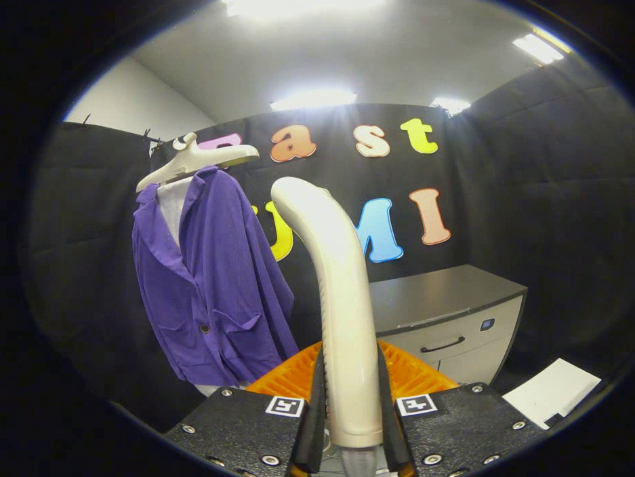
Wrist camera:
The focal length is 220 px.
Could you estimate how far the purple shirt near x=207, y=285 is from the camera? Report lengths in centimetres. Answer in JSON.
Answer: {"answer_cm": 40.7}
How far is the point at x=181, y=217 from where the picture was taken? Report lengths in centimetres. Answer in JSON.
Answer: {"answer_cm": 41.4}
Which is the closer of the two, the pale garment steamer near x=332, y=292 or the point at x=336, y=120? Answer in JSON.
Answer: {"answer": "pale garment steamer near x=332, y=292"}
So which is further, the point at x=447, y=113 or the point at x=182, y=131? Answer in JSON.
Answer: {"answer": "point at x=182, y=131"}
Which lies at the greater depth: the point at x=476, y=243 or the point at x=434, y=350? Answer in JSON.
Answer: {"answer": "point at x=476, y=243"}
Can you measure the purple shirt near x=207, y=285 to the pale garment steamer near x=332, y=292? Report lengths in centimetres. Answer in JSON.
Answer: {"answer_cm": 37.6}
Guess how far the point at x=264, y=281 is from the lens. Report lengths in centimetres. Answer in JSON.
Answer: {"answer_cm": 45.2}
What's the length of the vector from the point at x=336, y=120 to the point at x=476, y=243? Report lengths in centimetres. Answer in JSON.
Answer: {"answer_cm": 106.4}
